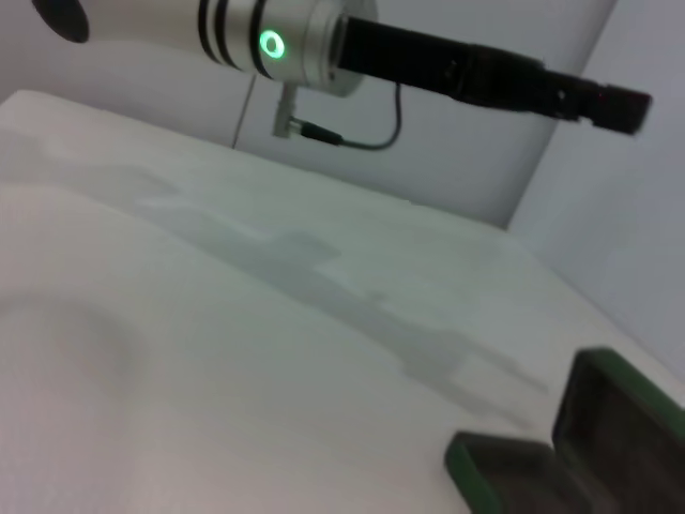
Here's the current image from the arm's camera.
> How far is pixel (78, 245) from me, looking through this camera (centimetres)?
41.5 centimetres
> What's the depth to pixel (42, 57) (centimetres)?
66.1 centimetres
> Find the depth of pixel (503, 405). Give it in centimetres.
41.1 centimetres
